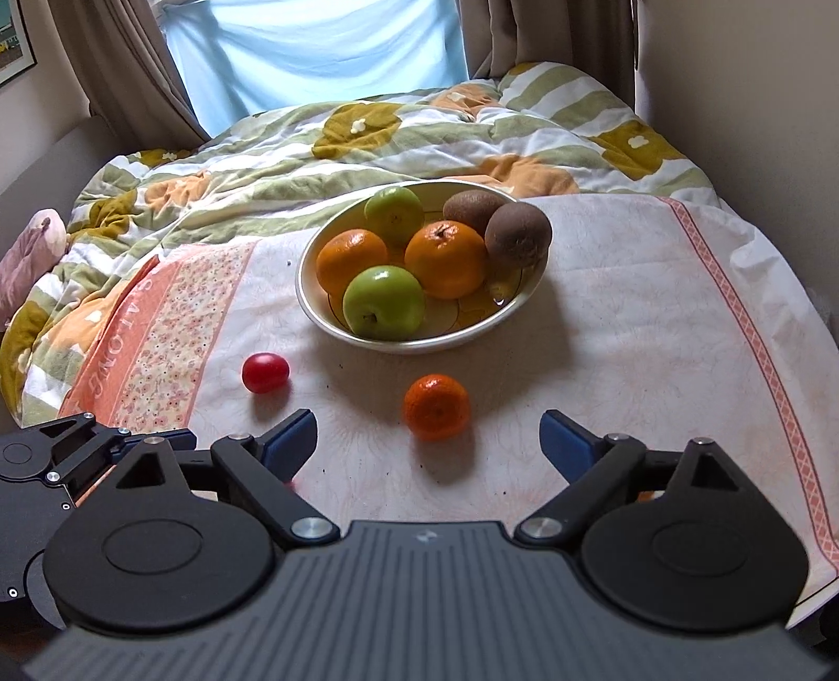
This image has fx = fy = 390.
Q: If I poke the red cherry tomato at [263, 370] on its right side, will it slide toward the centre of the photo?
A: no
Q: Should a person facing the camera turn left to look at the red cherry tomato at [263, 370]?
A: no
